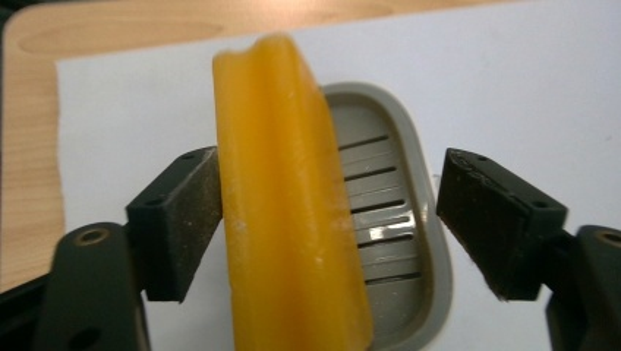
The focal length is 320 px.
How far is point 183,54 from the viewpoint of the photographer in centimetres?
20.9

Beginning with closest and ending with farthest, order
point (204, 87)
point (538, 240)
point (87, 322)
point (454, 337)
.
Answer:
1. point (87, 322)
2. point (538, 240)
3. point (454, 337)
4. point (204, 87)

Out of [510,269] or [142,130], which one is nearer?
[510,269]

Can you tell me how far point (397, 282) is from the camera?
0.143 metres

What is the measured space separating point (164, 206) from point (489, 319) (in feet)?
0.624

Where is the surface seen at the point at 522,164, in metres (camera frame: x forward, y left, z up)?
(0.215, -0.144, 0.008)

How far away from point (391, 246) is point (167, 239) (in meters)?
0.105

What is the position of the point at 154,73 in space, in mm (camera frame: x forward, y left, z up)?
(202, 100, 65)

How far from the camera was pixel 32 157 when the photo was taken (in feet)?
0.586

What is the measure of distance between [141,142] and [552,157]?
0.271m

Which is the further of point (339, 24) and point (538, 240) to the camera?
point (339, 24)

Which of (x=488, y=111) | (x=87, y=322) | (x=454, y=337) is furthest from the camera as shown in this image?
(x=488, y=111)

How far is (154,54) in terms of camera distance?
20.7 centimetres

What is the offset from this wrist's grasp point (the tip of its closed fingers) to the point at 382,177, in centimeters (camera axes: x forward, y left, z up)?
(5.0, -3.1, -0.6)

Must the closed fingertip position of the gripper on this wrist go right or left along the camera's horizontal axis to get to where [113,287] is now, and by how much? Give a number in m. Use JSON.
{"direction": "left", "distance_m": 0.039}

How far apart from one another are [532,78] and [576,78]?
0.039m

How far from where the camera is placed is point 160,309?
0.532ft

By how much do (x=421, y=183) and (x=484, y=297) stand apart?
9.2 cm

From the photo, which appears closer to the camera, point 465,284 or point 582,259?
point 582,259

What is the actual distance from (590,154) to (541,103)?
49 millimetres

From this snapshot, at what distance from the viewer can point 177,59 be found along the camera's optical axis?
8.18 inches

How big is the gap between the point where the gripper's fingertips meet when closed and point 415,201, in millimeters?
62

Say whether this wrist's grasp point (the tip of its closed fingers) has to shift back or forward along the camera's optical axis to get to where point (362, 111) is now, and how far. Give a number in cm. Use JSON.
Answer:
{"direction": "forward", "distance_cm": 6.0}

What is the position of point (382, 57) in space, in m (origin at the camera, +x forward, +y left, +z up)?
(0.228, -0.052, 0.085)

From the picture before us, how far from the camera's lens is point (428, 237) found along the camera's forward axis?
5.55 inches

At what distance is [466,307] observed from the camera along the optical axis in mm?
181

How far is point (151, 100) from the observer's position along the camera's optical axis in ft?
0.644
